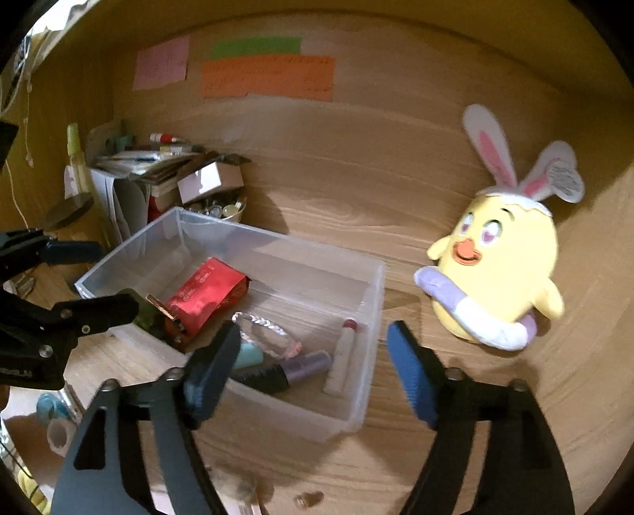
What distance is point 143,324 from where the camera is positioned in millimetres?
178

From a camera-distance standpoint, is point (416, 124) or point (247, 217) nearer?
point (416, 124)

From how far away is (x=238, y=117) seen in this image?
11.76 inches

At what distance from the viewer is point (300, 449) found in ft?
0.491

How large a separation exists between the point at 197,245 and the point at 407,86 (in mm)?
333

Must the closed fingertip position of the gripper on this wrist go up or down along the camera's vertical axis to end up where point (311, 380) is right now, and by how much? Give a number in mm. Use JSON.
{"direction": "down", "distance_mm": 68}

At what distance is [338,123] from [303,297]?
8.76 inches

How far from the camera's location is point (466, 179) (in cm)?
26.7

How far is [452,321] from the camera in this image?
0.221 m

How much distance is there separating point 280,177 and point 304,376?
0.268 metres

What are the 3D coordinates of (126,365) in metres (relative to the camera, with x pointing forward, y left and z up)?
(0.174, 0.183, -0.102)

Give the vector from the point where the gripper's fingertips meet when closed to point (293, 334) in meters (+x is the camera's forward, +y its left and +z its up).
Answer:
(0.111, 0.021, -0.036)

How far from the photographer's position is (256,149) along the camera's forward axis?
32.2cm

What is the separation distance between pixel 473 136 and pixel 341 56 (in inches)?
7.47

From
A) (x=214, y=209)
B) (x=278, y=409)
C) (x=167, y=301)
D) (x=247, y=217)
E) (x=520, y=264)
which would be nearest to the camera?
(x=278, y=409)

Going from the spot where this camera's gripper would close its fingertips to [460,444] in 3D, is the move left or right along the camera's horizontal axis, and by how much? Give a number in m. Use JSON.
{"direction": "right", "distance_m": 0.038}

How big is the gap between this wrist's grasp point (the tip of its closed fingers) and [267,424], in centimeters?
10.6

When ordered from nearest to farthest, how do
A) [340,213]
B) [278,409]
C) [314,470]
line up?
1. [278,409]
2. [314,470]
3. [340,213]

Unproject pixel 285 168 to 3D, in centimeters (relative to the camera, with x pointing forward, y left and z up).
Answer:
(32.9, 3.9, 13.5)

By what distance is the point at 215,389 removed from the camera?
0.077m

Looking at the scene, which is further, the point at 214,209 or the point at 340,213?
the point at 340,213

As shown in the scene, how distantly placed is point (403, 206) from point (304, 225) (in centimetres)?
15.1

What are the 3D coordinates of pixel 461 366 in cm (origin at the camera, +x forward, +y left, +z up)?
(21.8, -16.6, -11.5)

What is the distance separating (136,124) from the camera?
0.327m

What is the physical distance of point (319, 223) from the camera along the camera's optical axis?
1.196 ft

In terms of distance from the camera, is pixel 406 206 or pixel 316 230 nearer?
pixel 406 206

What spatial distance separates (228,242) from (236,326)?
0.582ft
